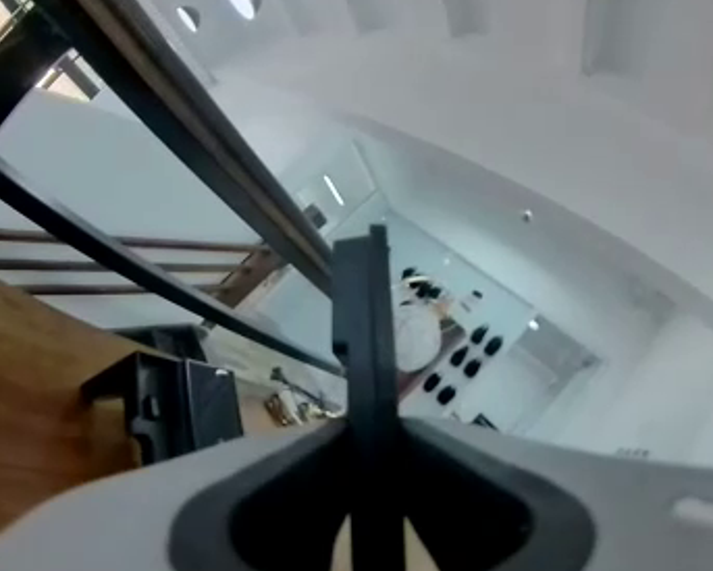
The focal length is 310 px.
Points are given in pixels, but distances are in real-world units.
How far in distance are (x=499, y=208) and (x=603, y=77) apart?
197.2 centimetres

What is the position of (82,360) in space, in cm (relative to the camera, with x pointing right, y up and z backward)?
(-30.0, -8.6, -27.8)

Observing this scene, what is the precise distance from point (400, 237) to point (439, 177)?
100.4 cm

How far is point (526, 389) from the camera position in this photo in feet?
13.258

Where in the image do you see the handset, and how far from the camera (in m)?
(364, 360), 0.108 m

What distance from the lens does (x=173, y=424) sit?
0.819 ft

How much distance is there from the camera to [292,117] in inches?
138.88

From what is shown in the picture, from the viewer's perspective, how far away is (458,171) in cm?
227.9

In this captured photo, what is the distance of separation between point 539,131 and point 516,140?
0.634 feet

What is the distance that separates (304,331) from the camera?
3973 mm

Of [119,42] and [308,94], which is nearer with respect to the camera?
[119,42]

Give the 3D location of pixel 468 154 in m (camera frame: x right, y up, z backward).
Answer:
(0.811, 0.943, -2.077)

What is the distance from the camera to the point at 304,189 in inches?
143.28

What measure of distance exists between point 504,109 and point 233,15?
5.053 meters

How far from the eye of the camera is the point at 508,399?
4104 millimetres

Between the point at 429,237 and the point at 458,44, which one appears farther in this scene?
the point at 429,237

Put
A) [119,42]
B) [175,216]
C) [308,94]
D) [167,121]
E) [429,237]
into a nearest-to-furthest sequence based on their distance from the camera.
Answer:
[119,42] → [167,121] → [175,216] → [308,94] → [429,237]

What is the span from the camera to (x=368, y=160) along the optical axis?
4.043 meters
